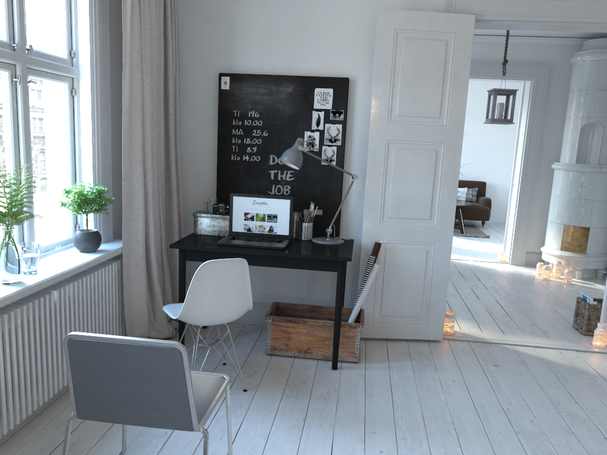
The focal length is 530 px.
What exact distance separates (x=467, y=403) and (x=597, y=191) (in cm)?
407

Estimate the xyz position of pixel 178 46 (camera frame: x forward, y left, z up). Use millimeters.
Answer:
(3788, 899, 1375)

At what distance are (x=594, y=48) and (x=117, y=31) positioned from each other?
5173 mm

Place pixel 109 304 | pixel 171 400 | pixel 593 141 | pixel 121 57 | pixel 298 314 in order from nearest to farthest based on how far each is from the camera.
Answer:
pixel 171 400 → pixel 109 304 → pixel 121 57 → pixel 298 314 → pixel 593 141

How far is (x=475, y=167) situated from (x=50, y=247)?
29.9 ft

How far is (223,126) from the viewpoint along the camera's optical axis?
3897 millimetres

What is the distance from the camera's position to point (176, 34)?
12.3 ft

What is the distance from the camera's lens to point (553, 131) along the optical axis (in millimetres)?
6534

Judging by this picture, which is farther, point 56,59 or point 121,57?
point 121,57

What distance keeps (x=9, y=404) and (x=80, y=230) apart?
3.56 ft

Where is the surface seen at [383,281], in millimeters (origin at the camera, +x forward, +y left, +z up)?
(3868, -591, -324)

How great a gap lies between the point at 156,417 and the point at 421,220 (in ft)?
8.27

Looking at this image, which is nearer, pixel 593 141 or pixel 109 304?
pixel 109 304

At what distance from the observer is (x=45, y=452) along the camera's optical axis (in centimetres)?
239

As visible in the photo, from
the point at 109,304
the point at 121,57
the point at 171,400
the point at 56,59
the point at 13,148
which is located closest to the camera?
the point at 171,400

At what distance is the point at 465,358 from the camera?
3701mm

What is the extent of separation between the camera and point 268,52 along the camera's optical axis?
12.5 ft

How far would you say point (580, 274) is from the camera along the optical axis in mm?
6187

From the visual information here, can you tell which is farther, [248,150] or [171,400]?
[248,150]

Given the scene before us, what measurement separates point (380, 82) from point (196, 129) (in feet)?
4.64

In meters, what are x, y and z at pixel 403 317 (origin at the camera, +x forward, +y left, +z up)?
(3.94, -0.75, -0.60)

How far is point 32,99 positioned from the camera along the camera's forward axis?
109 inches

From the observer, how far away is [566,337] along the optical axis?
4218 millimetres
